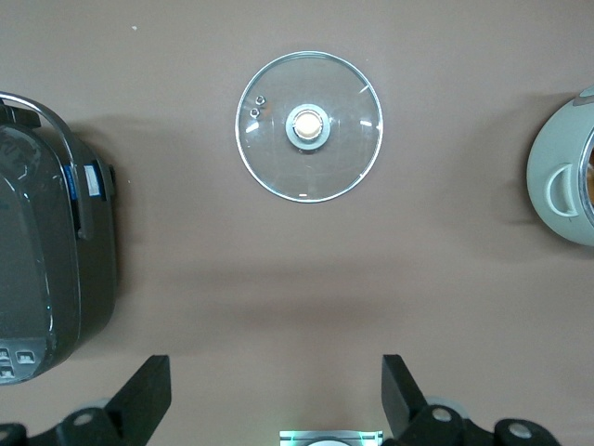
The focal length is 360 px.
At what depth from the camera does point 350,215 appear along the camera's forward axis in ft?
1.996

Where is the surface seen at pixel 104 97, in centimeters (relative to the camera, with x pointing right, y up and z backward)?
(-32.1, 21.3, -58.5)

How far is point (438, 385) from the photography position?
650 mm

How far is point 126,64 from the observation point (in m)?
0.577

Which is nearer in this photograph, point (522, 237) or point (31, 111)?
point (31, 111)

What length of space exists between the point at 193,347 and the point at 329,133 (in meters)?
0.444

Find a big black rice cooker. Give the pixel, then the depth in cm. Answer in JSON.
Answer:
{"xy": [47, 252], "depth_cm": 43.5}

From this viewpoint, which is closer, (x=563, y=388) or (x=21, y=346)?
(x=21, y=346)

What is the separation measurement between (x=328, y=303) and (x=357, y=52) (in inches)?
16.46

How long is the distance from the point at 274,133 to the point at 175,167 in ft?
0.572

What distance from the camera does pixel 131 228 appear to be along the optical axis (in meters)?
0.617

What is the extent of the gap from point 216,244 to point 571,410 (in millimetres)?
708

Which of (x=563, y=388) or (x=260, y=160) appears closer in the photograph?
(x=260, y=160)

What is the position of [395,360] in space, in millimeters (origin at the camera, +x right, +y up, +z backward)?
(38, -53, -141)

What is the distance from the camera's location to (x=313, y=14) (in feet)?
1.842

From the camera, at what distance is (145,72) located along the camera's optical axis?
57.8cm

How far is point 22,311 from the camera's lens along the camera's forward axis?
438 millimetres

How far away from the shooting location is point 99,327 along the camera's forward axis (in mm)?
552
